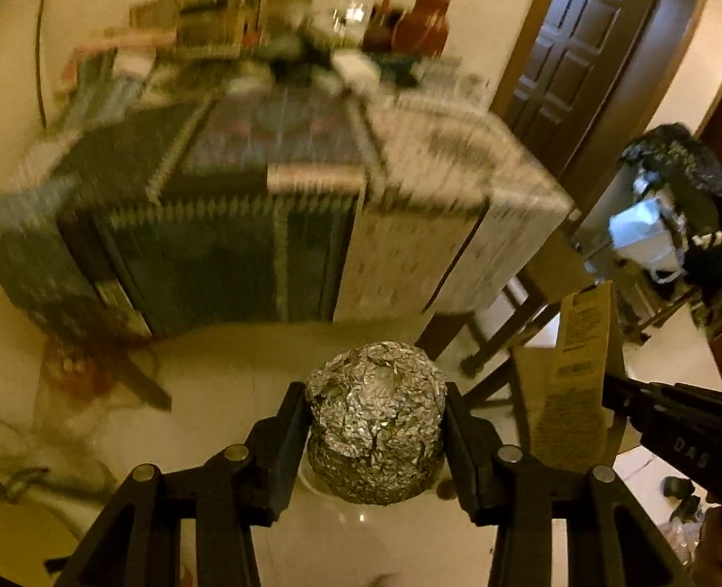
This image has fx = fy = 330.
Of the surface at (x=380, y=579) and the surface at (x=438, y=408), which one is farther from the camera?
surface at (x=380, y=579)

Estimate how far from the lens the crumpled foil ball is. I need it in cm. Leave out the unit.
9.7

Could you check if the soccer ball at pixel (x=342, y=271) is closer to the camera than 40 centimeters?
Not found

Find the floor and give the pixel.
(x=225, y=371)

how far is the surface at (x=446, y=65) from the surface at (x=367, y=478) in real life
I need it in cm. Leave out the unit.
69.5

